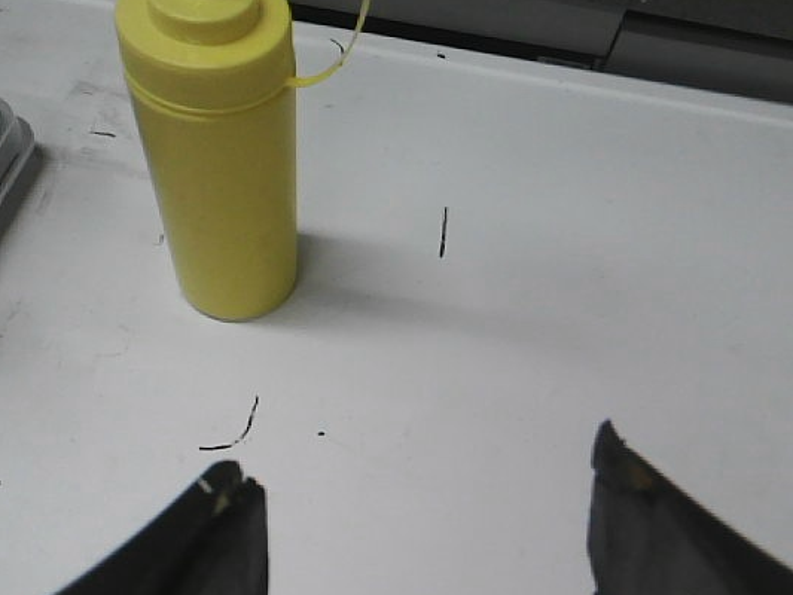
the bottle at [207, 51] side relative to gripper (left/right):
left
the bottle offset from the fingertips along pointing direction (inches):
6.5
fingers-to-bottle vertical offset, tool frame (inches):
2.6 up
